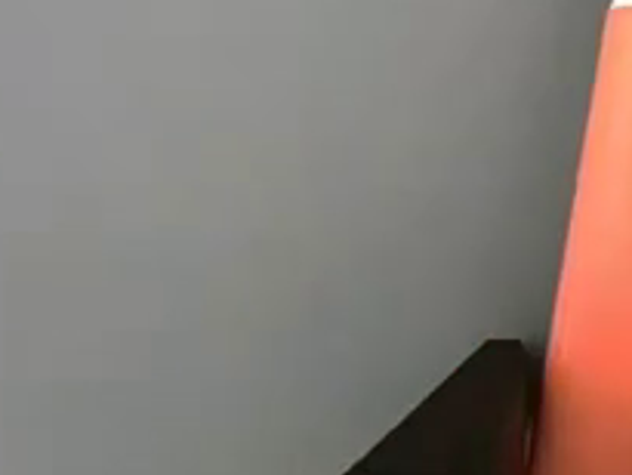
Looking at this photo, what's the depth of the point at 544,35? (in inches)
3.9

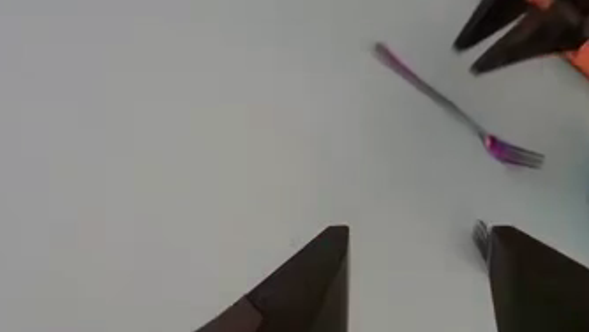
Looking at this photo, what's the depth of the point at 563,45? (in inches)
15.5

